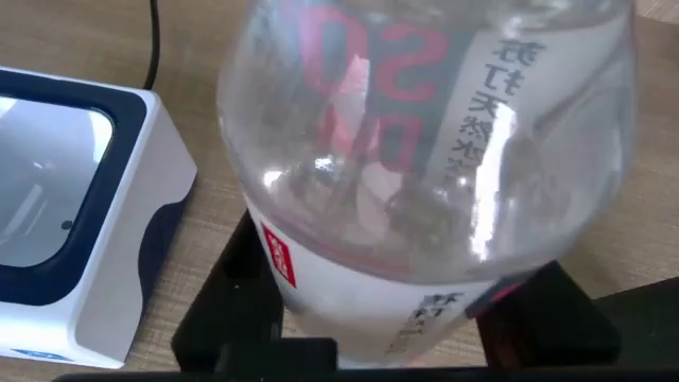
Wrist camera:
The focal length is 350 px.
Of point (61, 119) and point (30, 298), the one with the larger depth is point (61, 119).
The actual distance between point (90, 246) and point (30, 298) is close to twenty-three millimetres.
The segment joining point (97, 137) and point (44, 295) has a length of sixty-nine millimetres.
